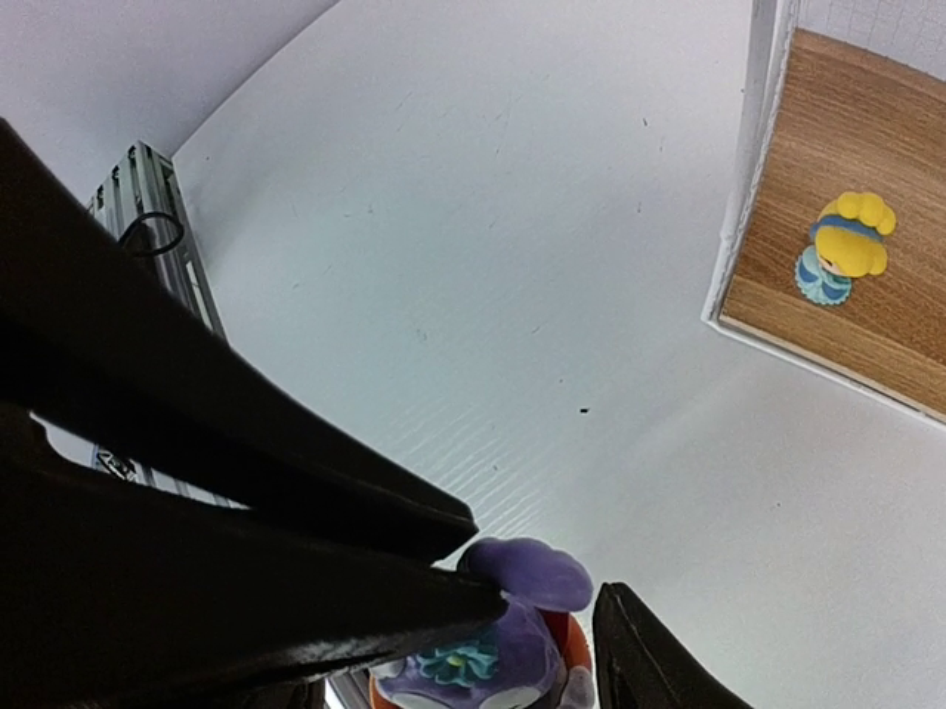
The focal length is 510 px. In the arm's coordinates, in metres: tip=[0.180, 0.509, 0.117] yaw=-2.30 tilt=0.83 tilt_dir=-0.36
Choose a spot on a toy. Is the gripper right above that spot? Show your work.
Toy: at (852, 228)
Going straight down, the gripper lands at: (566, 553)
Error right in the picture ≈ 0.121 m
Error up in the picture ≈ 0.100 m
Picture right, in the arm's axes = (cos(yaw), sin(yaw)) = (cos(-2.30), sin(-2.30)) = (-0.666, -0.746)
Picture up, in the arm's axes = (-sin(yaw), cos(yaw)) = (0.746, -0.666)
Move = error right * picture right + error up * picture up = 0.121 * (-0.666, -0.746) + 0.100 * (0.746, -0.666) = (-0.006, -0.157) m
New position = tip + move = (0.180, 0.509) + (-0.006, -0.157) = (0.174, 0.352) m
Distance to move = sqrt((-0.006)^2 + (-0.157)^2) = 0.157 m
Lined up (within 0.02 m)? 0.157 >= 0.02, so no
